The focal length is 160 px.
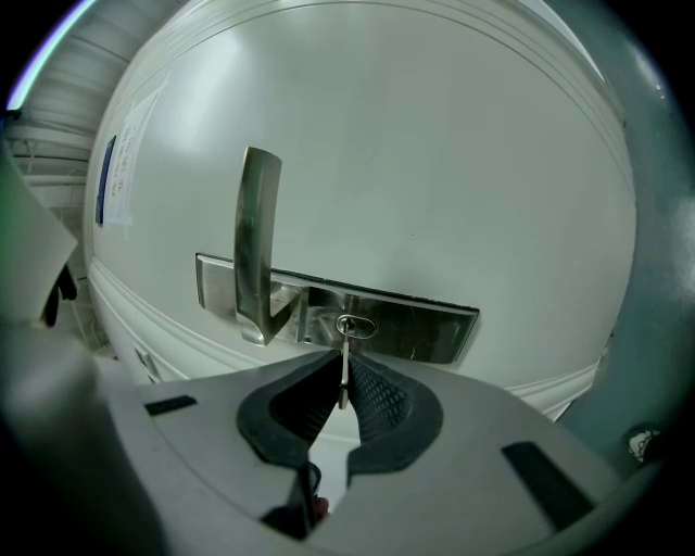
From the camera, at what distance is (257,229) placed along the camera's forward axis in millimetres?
86

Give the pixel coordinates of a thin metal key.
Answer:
(345, 364)

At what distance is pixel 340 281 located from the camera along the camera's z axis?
0.486 ft

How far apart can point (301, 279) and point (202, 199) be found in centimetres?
15.4

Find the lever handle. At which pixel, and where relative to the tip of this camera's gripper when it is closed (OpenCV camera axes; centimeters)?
[257,244], offset (-4.6, -6.9, -1.8)

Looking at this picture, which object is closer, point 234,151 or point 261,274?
point 261,274

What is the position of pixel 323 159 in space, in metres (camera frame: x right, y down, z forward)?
(-0.021, -0.101, 0.128)

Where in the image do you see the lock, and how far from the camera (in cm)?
(351, 325), 14.8 cm

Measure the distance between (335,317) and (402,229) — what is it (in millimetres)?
99

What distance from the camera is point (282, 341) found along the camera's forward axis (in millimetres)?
173

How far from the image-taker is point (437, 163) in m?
0.12

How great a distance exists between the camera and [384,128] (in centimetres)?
11.7

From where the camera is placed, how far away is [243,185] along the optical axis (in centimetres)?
7.4

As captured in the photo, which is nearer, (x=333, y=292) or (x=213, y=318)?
(x=333, y=292)

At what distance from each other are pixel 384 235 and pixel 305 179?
86 mm

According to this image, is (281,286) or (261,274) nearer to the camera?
(261,274)

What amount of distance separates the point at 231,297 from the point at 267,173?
138mm

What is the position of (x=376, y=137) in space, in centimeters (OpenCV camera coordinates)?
(2.6, -12.0, 12.0)

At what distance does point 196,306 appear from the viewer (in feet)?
0.57

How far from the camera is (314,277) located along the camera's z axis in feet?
0.49
